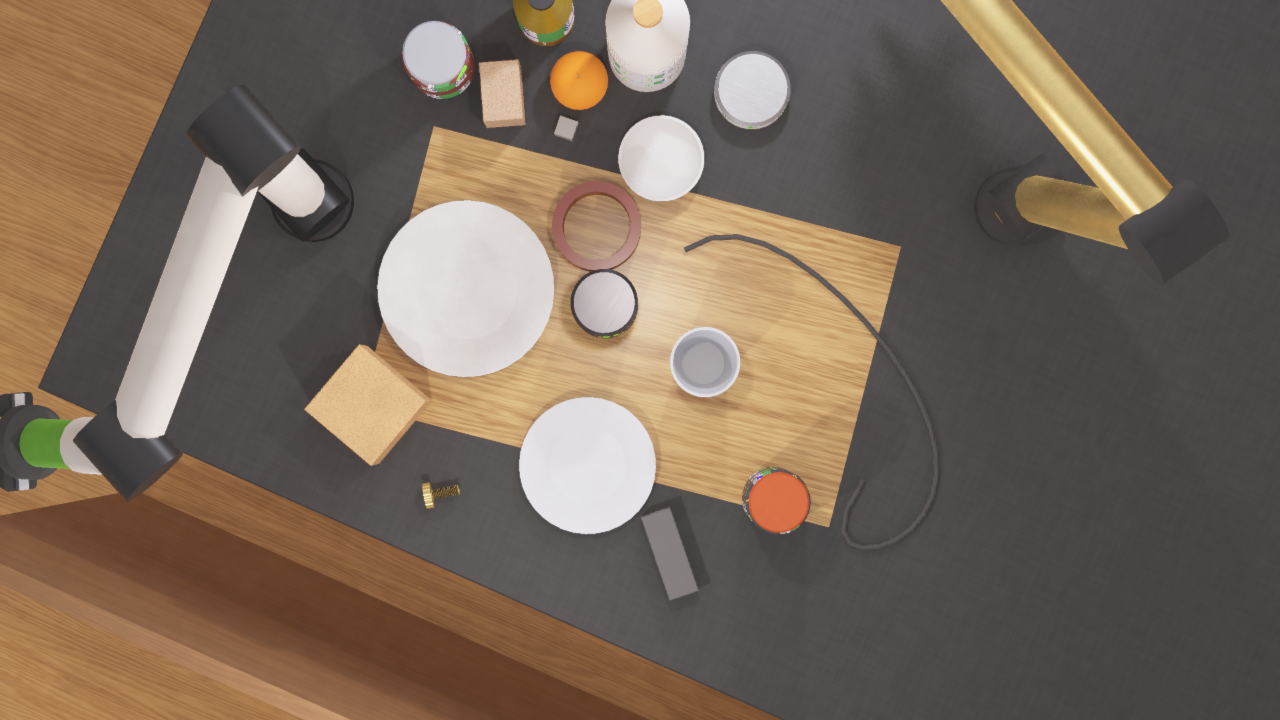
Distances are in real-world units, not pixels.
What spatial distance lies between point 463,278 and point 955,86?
599 millimetres

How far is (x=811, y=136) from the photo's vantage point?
281.5 cm

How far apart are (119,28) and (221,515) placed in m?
0.750

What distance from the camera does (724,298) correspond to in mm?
2812

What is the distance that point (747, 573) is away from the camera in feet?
9.213

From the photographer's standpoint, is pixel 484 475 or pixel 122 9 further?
pixel 122 9

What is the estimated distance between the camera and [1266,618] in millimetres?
2808

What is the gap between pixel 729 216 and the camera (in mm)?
2813

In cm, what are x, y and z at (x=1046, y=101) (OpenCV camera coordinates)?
(36.7, -23.3, 224.2)

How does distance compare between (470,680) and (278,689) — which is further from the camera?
(470,680)

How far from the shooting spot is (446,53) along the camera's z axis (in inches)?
106.08

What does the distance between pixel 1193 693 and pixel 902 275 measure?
1.889 feet

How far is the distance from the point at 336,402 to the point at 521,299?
9.61 inches

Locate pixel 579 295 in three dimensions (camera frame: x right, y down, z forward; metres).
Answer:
(-0.066, -0.070, 2.702)

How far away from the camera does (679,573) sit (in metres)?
2.780

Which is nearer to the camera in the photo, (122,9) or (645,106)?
(645,106)

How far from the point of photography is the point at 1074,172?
2.814m
